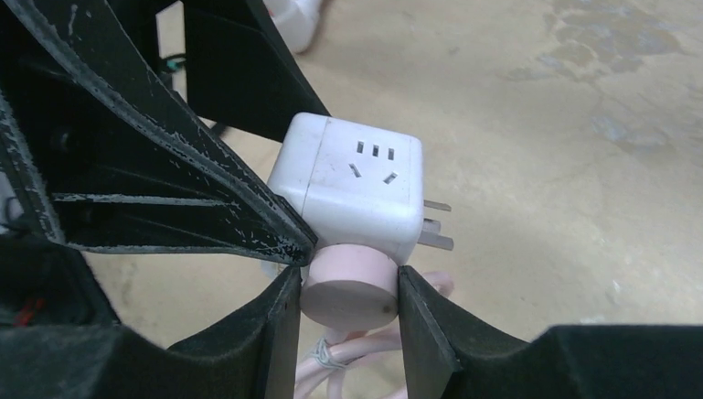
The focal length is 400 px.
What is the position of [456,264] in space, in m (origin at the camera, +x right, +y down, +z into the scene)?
(0.071, 0.044, 0.269)

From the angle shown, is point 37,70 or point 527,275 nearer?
point 37,70

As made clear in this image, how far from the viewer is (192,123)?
10.9 centimetres

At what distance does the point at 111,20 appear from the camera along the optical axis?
0.091 meters

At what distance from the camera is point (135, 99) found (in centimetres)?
9.6

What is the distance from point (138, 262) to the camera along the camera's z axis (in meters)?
0.379

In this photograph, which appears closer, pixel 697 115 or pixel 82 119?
pixel 82 119

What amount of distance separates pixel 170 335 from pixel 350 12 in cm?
35.1

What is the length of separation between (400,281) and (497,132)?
210mm

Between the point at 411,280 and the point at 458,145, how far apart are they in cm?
20.8

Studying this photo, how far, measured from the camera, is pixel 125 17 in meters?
0.129

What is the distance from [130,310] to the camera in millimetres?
359

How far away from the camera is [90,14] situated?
8.6 cm

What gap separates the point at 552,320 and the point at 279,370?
0.667 ft

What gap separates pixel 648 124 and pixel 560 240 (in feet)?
0.328

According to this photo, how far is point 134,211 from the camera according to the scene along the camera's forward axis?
12.9 centimetres

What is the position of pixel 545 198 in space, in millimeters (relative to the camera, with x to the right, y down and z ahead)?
(131, -1, 265)

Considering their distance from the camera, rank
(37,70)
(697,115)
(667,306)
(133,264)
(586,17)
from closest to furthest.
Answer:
(37,70)
(667,306)
(697,115)
(586,17)
(133,264)

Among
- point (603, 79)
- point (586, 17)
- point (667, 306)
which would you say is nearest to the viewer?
point (667, 306)

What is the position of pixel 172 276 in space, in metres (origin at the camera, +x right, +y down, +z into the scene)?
(-0.160, 0.069, 0.356)

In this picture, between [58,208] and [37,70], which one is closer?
[37,70]

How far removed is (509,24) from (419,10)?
8.8 cm

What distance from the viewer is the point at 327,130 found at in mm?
160
